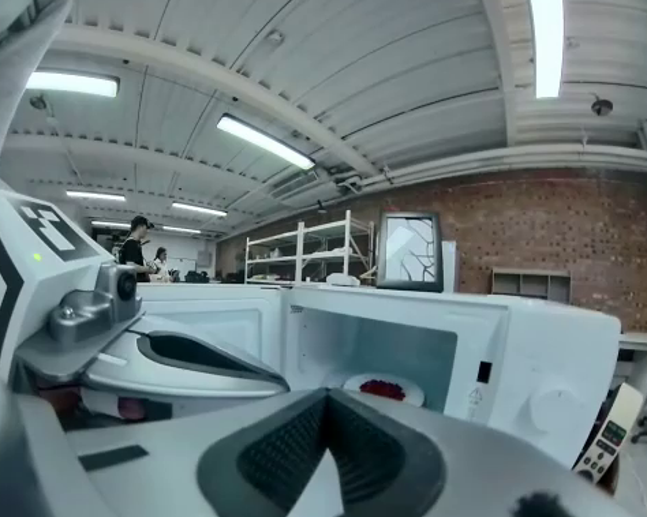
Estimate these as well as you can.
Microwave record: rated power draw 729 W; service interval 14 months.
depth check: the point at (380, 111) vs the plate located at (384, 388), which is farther the point at (380, 111)
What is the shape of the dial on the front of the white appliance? Round
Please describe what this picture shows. A wide-angle view from a gripper shows an open white microwave with a plate of red items inside, set in a large room with a brick wall, shelving and people in the background.
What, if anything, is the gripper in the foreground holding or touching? The gripper does not appear to be holding or touching anything.
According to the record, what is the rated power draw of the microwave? 729 W
